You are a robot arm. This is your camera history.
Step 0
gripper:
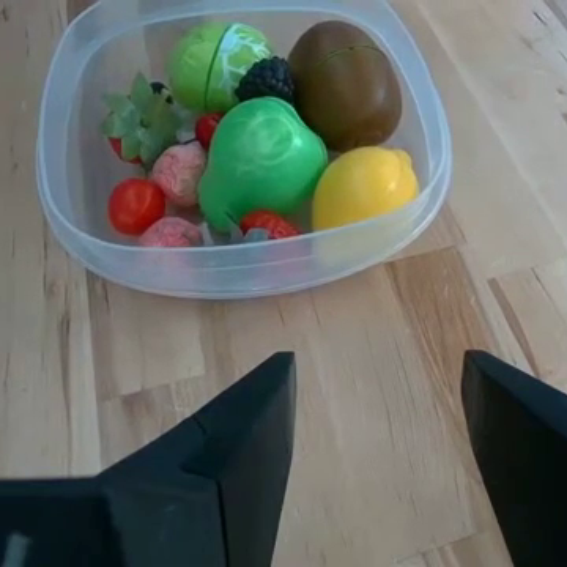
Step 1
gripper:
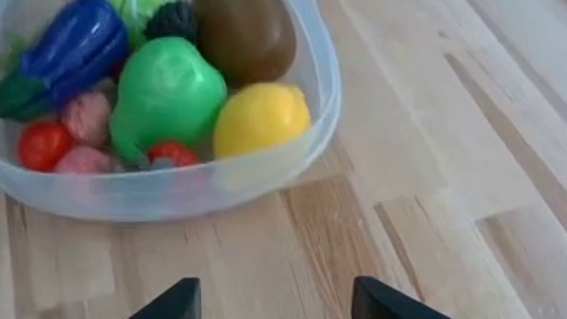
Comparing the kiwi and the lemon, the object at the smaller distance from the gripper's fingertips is the lemon.
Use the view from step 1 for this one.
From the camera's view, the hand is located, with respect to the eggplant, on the right.
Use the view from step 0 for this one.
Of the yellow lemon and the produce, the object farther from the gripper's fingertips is the produce.
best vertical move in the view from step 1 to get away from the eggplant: down
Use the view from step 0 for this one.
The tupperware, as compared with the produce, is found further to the left in the image.
